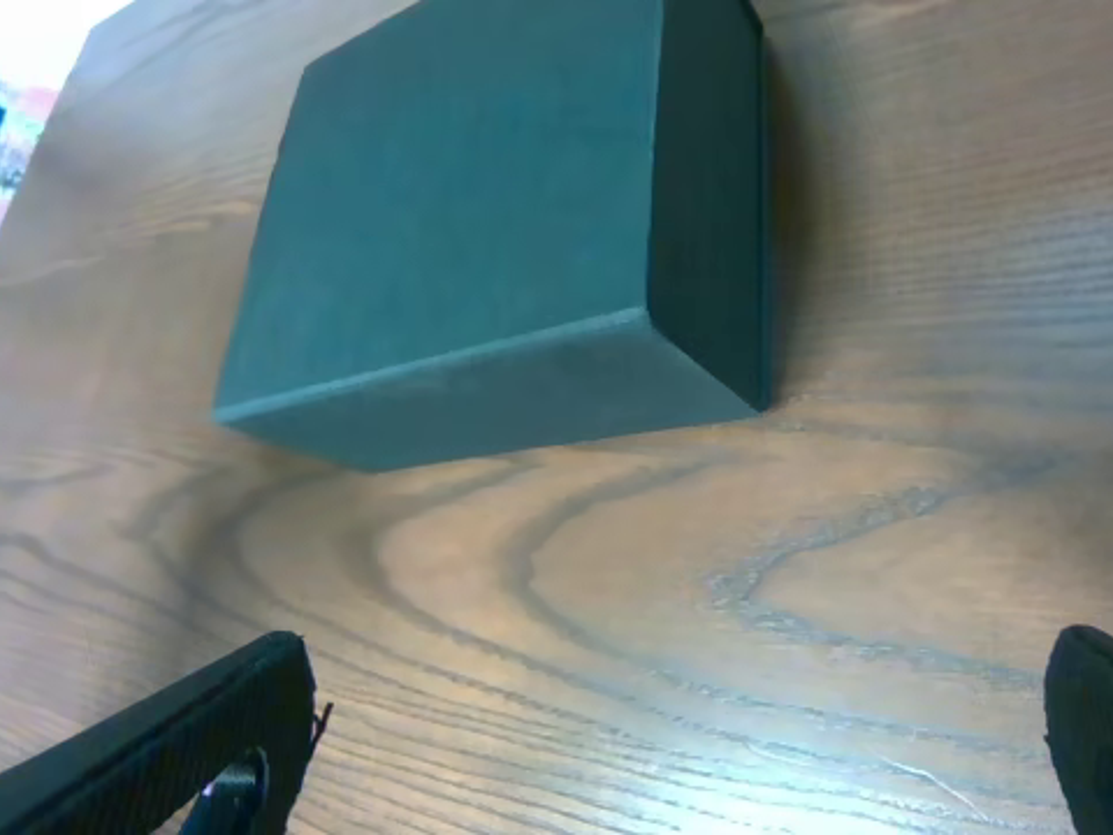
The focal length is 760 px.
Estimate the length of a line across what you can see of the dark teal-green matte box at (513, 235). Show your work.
True span ≈ 21.1 cm
Endpoints: (258, 235), (766, 235)
Span in the image = 766 − 258 = 508 px
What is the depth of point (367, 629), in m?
0.33
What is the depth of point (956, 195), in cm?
25.8
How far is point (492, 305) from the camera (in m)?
0.23
